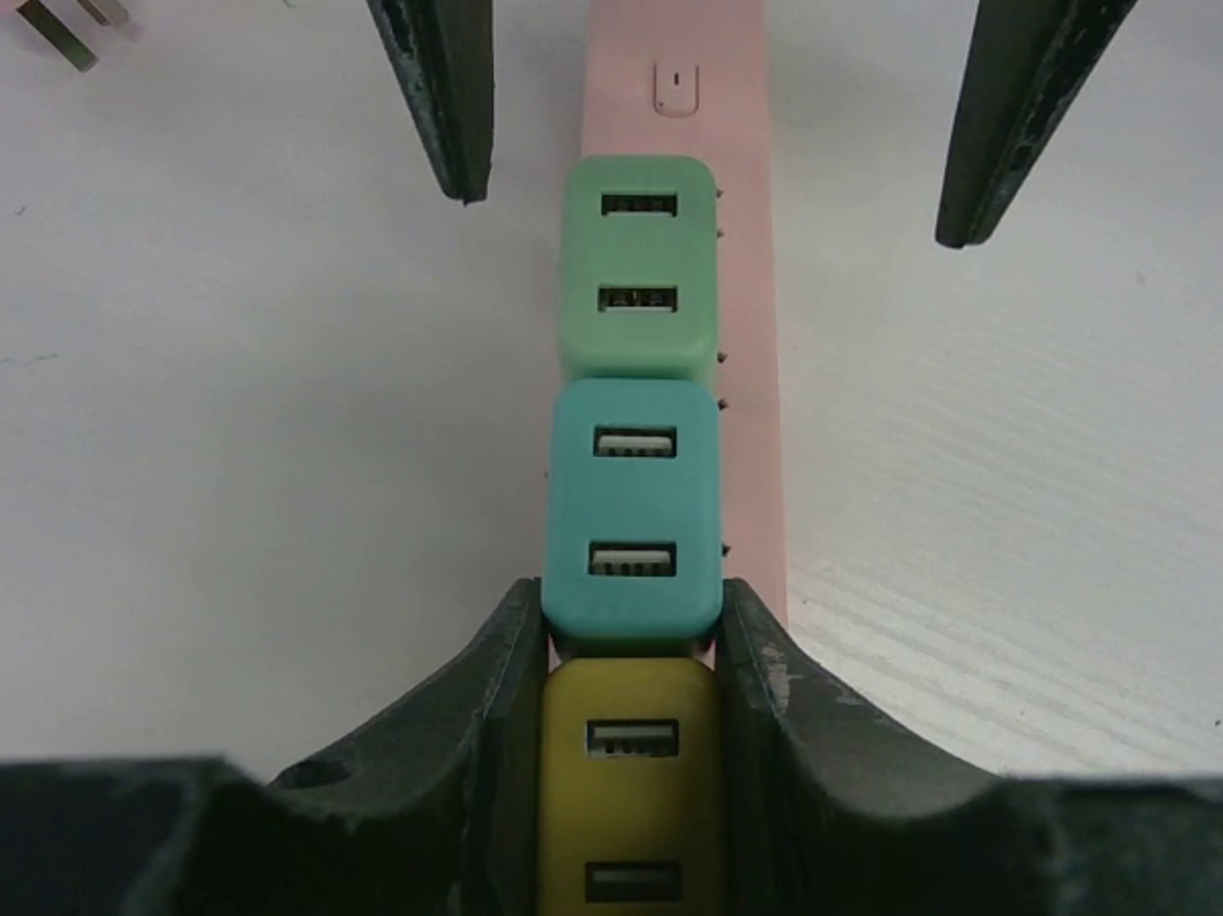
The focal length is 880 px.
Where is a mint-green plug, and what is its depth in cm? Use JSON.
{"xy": [642, 263], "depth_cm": 13.9}
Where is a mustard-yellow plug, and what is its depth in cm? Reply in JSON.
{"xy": [632, 831], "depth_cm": 11.3}
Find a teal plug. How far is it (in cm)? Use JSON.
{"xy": [634, 506], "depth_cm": 12.6}
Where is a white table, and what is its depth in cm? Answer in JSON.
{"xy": [141, 405], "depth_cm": 20.9}
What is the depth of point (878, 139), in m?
0.241
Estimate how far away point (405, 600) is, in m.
0.195
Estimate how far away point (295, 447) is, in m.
0.207
